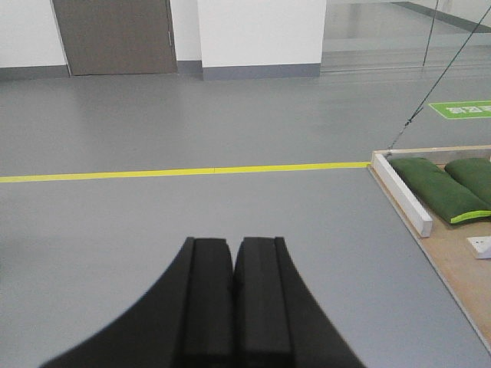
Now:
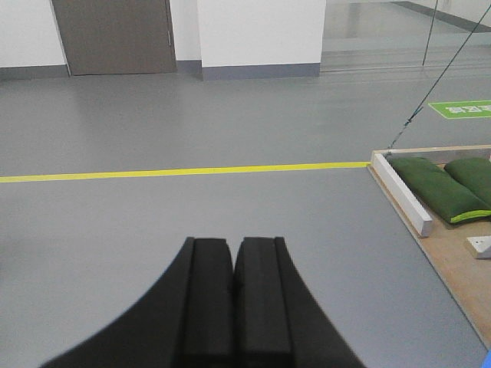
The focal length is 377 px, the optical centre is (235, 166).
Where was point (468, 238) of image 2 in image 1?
[468, 239]
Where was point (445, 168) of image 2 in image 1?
[445, 168]
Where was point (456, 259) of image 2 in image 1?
[457, 259]
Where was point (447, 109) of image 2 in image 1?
[448, 109]
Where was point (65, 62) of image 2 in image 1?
[65, 62]
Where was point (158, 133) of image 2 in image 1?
[158, 133]
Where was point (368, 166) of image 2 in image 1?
[368, 167]
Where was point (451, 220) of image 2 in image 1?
[451, 220]
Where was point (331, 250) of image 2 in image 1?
[332, 250]
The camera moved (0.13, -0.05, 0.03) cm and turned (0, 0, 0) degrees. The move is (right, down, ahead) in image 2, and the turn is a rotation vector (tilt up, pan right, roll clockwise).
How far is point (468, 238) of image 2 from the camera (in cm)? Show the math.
In image 1: (468, 239)
Lens distortion: small
Without the rotation = (468, 239) rotated by (0, 0, 0) degrees = (468, 239)
Disparity in y = 239 - 238 = 1 px, too small to triangulate
Estimated depth ≈ 134.4 cm
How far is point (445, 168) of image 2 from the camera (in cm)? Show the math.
In image 1: (445, 168)
Lens distortion: small
Without the rotation = (445, 168) rotated by (0, 0, 0) degrees = (445, 168)
Disparity in x = 445 - 445 = 0 px, too small to triangulate
Estimated depth ≈ 175.1 cm
